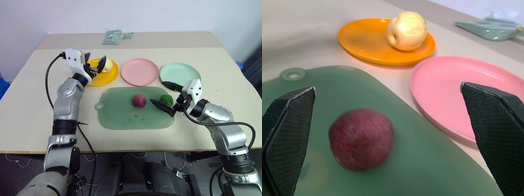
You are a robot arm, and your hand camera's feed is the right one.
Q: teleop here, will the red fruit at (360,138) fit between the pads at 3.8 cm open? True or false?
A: False
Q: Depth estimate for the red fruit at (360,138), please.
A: About 17.8 cm
